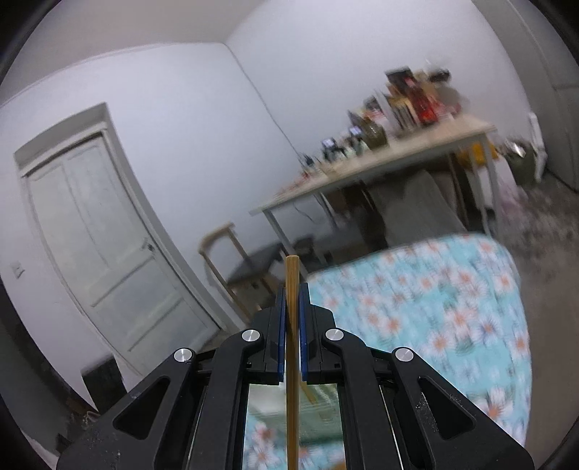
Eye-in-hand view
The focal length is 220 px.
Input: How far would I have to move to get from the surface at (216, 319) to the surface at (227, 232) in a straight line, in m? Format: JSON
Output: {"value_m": 0.7}
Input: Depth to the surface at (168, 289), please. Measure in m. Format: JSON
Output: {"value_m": 1.5}
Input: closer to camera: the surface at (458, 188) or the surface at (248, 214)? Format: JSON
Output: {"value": "surface at (458, 188)"}
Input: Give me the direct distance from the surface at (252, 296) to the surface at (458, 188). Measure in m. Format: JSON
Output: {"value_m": 1.7}
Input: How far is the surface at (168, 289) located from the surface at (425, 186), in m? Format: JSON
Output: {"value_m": 1.9}
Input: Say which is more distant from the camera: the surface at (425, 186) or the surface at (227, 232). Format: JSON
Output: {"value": "surface at (227, 232)"}
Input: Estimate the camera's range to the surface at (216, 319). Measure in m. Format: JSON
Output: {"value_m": 1.7}
